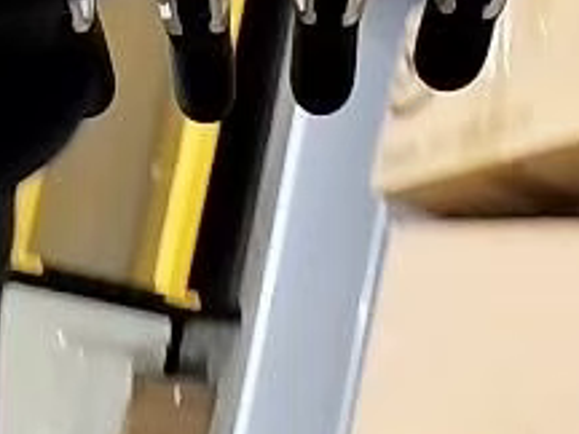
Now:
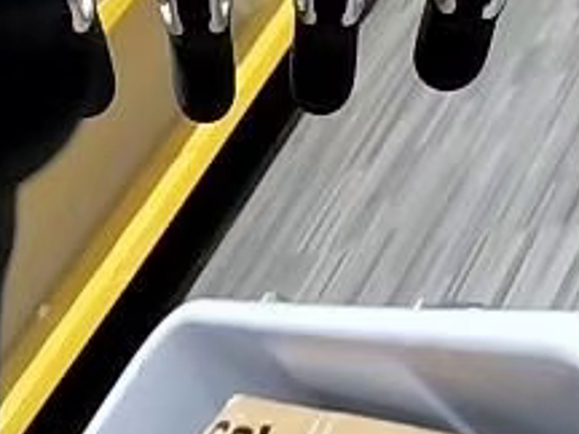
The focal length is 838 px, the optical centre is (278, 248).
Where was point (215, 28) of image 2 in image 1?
on the gripper
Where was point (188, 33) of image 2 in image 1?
on the gripper
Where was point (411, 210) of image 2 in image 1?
out of view
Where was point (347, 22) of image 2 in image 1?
on the gripper
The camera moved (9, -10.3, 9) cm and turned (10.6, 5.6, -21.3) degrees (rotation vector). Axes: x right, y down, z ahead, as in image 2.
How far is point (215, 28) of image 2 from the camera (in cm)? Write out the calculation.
Same point in image 1: it moves with the camera, so can't triangulate
Depth by eye ≈ 16.7 cm
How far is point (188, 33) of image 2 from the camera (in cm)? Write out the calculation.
Same point in image 1: it moves with the camera, so can't triangulate
Depth by eye ≈ 16.7 cm
